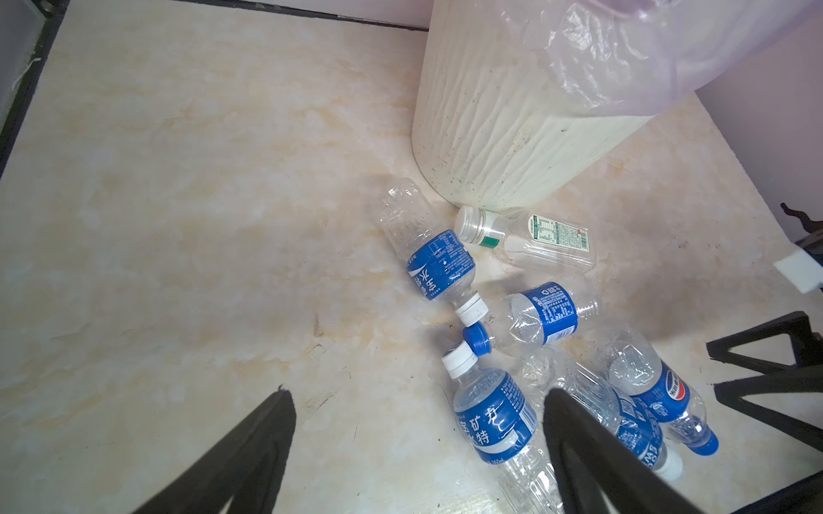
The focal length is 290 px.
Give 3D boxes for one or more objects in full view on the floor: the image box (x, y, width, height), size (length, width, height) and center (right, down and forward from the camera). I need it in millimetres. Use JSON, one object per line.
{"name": "clear plastic bottle", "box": [463, 272, 138, 85], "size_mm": [143, 54, 61], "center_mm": [124, 64, 315]}

